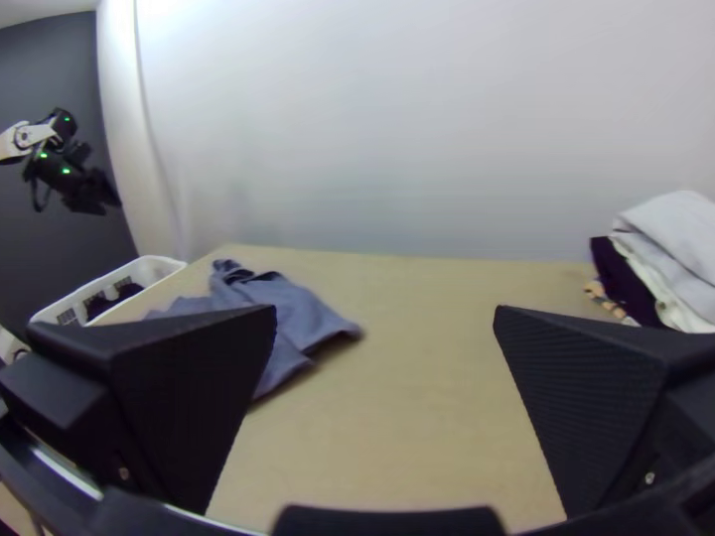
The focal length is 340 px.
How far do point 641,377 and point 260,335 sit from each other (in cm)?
9.2

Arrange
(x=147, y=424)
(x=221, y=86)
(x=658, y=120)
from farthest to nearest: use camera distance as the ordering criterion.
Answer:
1. (x=221, y=86)
2. (x=658, y=120)
3. (x=147, y=424)

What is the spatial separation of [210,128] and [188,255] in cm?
58.7

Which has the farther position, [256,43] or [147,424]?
[256,43]

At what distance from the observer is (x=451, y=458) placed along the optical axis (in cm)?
25.8

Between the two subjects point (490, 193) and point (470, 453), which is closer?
point (470, 453)

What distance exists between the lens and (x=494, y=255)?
64.7cm

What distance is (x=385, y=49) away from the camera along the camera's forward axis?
1.834 feet

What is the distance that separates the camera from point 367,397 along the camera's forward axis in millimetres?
352

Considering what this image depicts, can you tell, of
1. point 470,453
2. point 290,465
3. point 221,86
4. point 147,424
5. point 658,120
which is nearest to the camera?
point 147,424

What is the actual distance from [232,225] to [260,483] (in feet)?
2.975

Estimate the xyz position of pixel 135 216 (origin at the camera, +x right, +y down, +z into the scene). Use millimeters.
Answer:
(-1118, -216, 1432)

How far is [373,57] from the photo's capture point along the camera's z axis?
580mm

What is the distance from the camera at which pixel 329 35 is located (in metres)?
0.599

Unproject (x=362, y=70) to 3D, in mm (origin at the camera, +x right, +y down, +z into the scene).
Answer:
(4, -395, 606)

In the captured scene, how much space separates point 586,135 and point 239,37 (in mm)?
844

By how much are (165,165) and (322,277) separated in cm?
90.5

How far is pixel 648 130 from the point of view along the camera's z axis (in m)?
0.379

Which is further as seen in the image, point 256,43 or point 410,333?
point 256,43

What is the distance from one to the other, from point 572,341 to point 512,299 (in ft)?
1.381

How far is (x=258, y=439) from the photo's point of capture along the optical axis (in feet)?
1.047

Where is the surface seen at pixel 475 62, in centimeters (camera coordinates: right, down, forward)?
(20.1, -35.7, 49.0)

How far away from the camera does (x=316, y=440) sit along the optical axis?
0.310 metres
